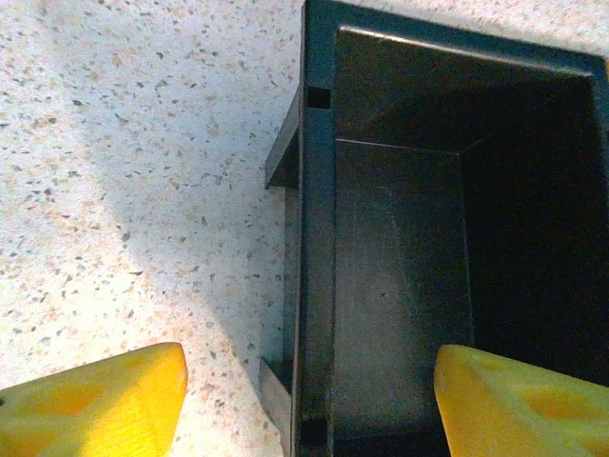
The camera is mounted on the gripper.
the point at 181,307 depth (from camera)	16.2cm.
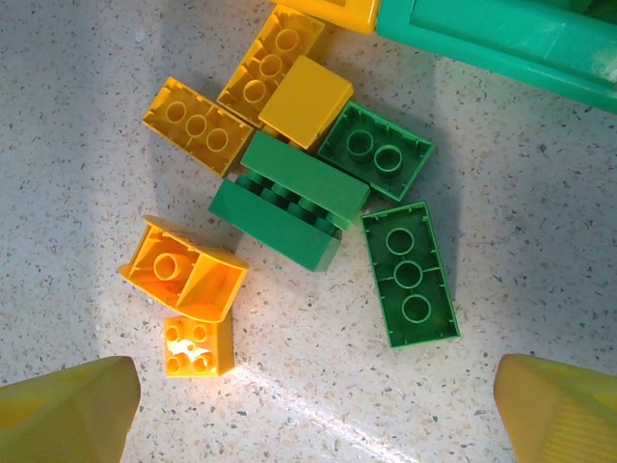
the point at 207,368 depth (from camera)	19.3cm.
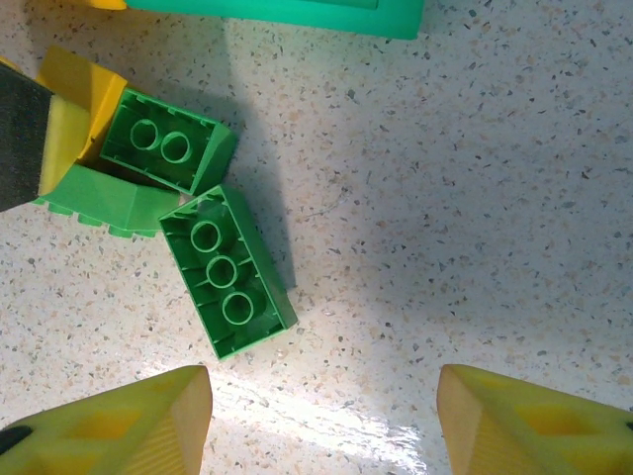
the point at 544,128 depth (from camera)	15.3cm.
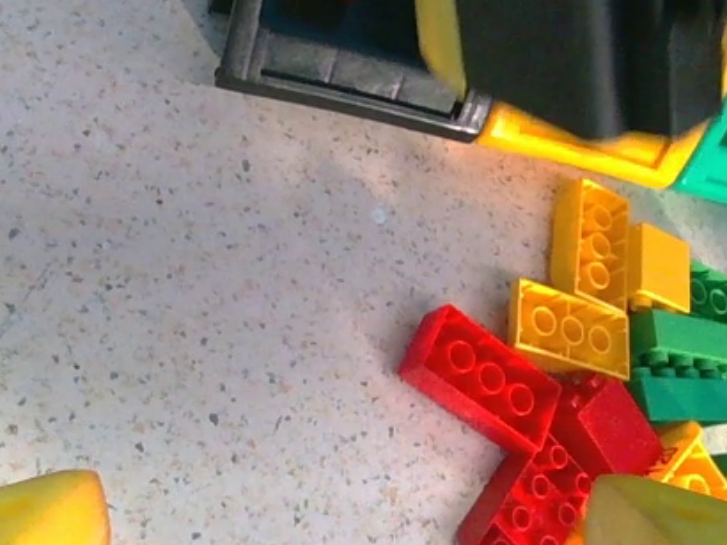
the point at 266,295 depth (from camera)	27.5cm.
